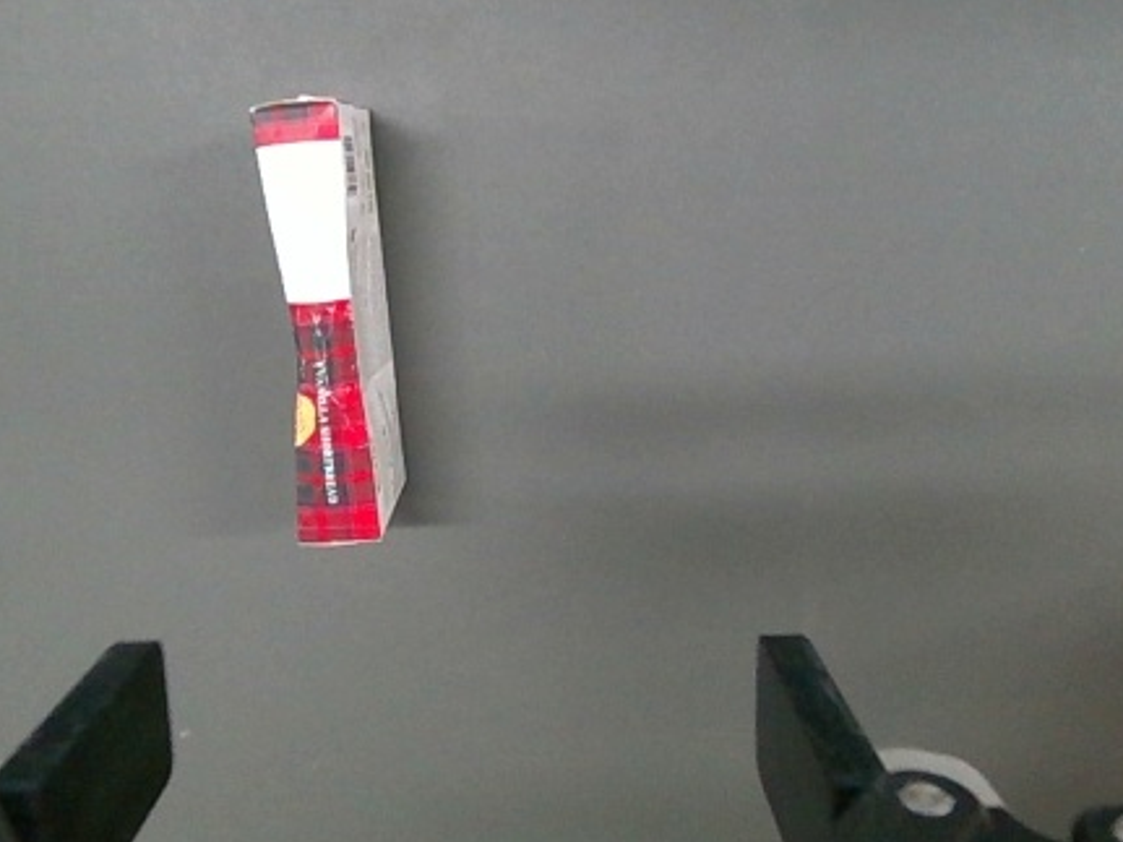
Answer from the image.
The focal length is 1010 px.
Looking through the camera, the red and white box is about 435 millimeters away.
